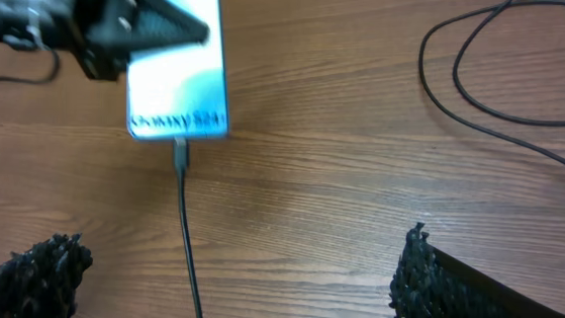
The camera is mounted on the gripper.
- How much more forward travel do the fingers need to be level with the phone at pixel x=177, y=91?
- 177 millimetres.
- Need to know: does aligning with the phone require a leftward move of the jaws?
- Yes.
